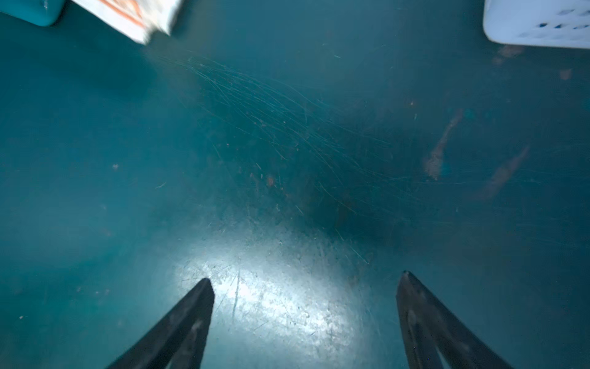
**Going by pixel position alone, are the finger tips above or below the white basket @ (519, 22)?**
Below.

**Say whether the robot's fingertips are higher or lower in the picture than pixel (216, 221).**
Lower.

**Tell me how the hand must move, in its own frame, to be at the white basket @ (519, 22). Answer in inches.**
6.1in to the right, then 4.4in up, then 4.2in forward.

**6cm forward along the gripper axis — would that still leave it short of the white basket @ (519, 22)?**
Yes.

